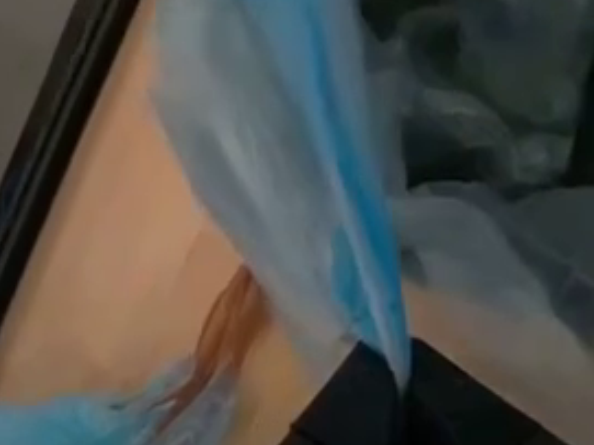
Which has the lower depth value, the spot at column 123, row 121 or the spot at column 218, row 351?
spot at column 218, row 351
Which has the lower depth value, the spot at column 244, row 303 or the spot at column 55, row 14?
spot at column 244, row 303
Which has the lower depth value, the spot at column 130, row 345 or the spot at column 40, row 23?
spot at column 130, row 345
